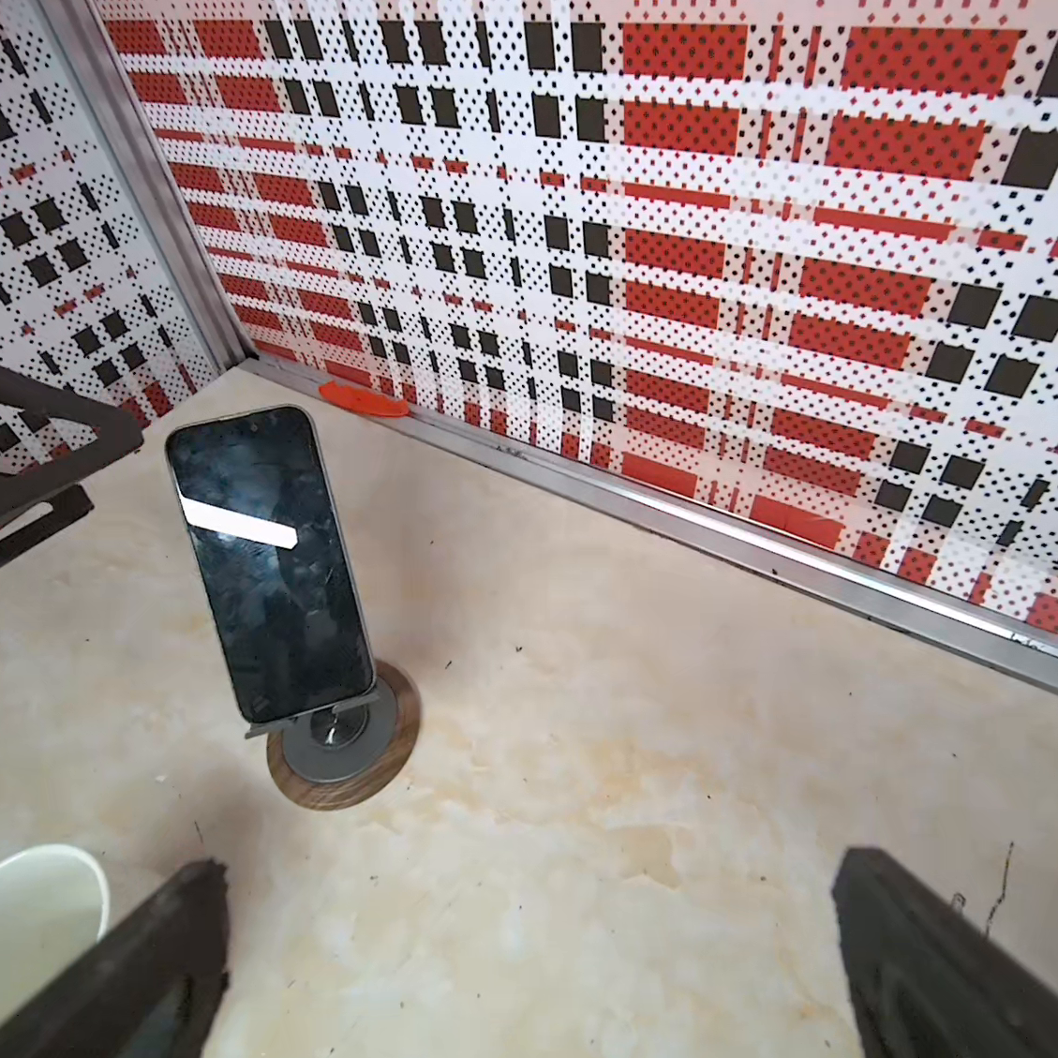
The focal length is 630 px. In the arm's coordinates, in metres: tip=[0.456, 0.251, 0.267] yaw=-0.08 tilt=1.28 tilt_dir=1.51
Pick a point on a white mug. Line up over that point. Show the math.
White mug: at (29, 916)
Where the gripper would land: below the picture
Error right in the picture: about -0.245 m
Error up in the picture: about 0.067 m
Picture right, in the arm's axes = (cos(yaw), sin(yaw)) = (cos(-0.08), sin(-0.08)) = (0.997, -0.080)
Picture up, in the arm's axes = (-sin(yaw), cos(yaw)) = (0.080, 0.997)
Move = error right * picture right + error up * picture up = -0.245 * (0.997, -0.080) + 0.067 * (0.080, 0.997) = (-0.239, 0.086) m
Goal = tip + move = (0.456, 0.251) + (-0.239, 0.086) = (0.217, 0.337) m
Length of the move = sqrt((-0.239)^2 + 0.086^2) = 0.254 m
Lined up to begin with (within 0.02 m)? 0.254 >= 0.02, so no
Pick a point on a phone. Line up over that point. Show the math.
Phone: at (248, 470)
Where the gripper would land: below the picture
Error right in the picture: about -0.148 m
Error up in the picture: about 0.222 m
Picture right, in the arm's axes = (cos(yaw), sin(yaw)) = (cos(-0.08), sin(-0.08)) = (0.997, -0.080)
Picture up, in the arm's axes = (-sin(yaw), cos(yaw)) = (0.080, 0.997)
Move = error right * picture right + error up * picture up = -0.148 * (0.997, -0.080) + 0.222 * (0.080, 0.997) = (-0.130, 0.233) m
Goal = tip + move = (0.456, 0.251) + (-0.130, 0.233) = (0.326, 0.484) m
Length of the move = sqrt((-0.130)^2 + 0.233^2) = 0.267 m
Lined up to begin with (within 0.02 m)? 0.267 >= 0.02, so no
